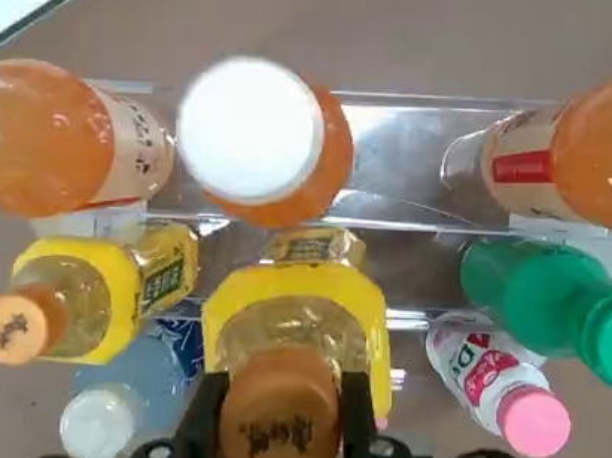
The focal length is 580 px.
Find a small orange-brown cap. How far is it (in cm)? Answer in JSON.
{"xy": [280, 430], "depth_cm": 12.9}
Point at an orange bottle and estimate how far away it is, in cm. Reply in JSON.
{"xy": [45, 146], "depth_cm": 21.1}
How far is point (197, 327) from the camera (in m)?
0.434
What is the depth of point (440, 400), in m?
0.539
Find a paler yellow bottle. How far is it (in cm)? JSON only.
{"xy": [75, 304], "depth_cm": 24.5}
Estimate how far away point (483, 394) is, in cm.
37.5
